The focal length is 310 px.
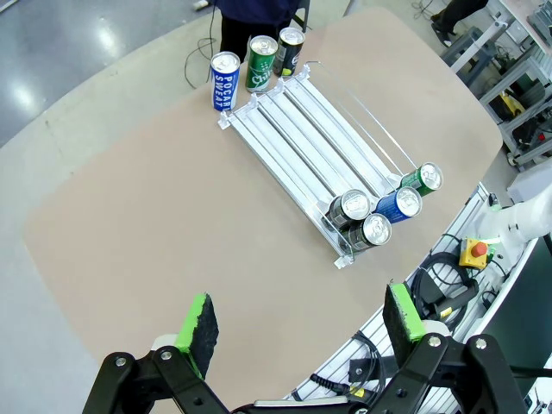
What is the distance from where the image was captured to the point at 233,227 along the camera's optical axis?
57.2 centimetres

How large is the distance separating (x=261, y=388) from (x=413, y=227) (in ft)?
1.498

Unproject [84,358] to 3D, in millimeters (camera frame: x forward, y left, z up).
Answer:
(1172, 905, -703)

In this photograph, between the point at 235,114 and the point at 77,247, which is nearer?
the point at 77,247

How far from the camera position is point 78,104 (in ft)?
4.812

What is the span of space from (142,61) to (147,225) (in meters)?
1.503

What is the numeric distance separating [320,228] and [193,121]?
1.099 feet

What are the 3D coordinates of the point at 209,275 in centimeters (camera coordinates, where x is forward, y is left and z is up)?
(54.4, 11.9, -11.7)

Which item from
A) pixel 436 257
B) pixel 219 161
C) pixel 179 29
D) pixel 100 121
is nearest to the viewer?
pixel 219 161

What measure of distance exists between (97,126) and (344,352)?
5.184 feet

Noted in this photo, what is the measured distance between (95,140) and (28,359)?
1.217 m

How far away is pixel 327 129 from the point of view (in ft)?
2.135

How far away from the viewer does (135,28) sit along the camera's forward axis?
1.657 metres

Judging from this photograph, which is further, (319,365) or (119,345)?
(319,365)

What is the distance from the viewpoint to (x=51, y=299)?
1.201 metres

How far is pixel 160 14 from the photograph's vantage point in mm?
1718

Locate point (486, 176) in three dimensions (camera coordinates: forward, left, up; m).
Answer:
(1.843, -1.482, 0.240)

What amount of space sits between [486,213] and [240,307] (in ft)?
2.641

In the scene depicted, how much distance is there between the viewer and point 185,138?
0.596 metres

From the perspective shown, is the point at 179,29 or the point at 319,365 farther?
the point at 179,29

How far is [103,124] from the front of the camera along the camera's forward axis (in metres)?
1.465

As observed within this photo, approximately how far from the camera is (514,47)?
2664 mm

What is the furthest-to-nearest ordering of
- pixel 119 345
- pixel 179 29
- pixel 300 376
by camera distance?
pixel 179 29, pixel 300 376, pixel 119 345
